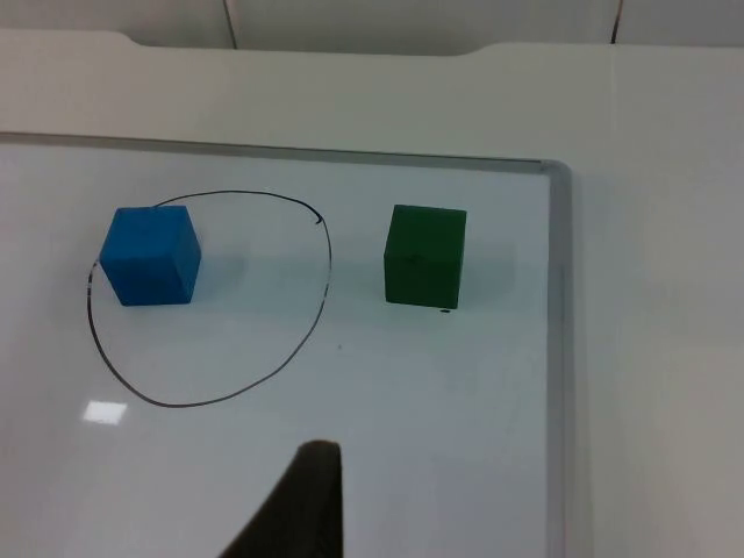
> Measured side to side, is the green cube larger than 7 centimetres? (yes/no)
No
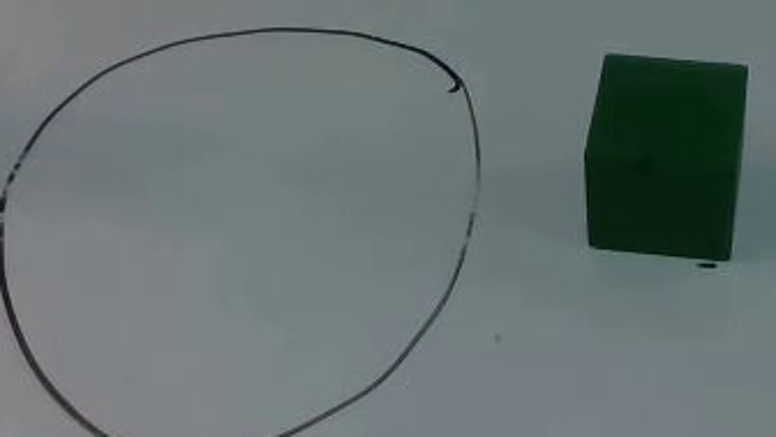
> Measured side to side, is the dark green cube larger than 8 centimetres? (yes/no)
No
